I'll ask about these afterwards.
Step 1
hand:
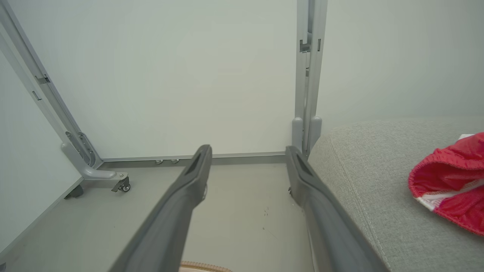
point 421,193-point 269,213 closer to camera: point 421,193
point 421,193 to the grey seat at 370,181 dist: 7 centimetres
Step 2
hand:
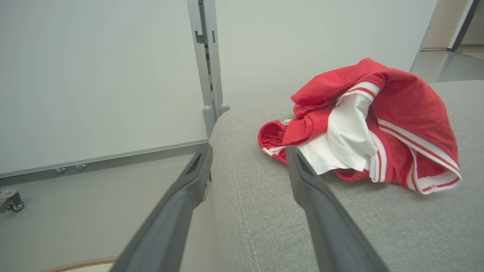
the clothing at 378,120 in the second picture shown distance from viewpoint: 23 centimetres
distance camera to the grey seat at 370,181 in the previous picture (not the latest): 28 centimetres
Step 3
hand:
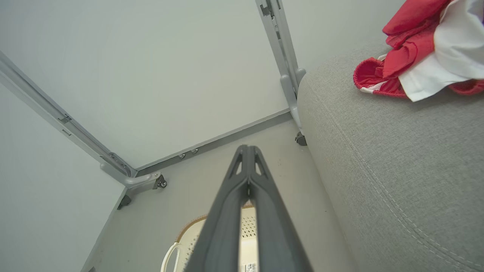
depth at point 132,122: 88 centimetres
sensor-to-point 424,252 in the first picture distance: 18 centimetres
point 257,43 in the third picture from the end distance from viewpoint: 58 centimetres
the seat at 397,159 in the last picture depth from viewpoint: 22 centimetres
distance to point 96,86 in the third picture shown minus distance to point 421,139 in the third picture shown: 55 centimetres
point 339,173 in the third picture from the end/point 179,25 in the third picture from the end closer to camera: point 339,173 in the third picture from the end
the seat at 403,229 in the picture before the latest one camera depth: 19 centimetres
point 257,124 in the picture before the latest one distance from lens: 38 centimetres
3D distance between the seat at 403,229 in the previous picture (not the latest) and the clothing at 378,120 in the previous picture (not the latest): 12 centimetres
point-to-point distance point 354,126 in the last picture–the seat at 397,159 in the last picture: 8 centimetres
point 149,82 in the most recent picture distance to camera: 77 centimetres
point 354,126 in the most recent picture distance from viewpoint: 29 centimetres
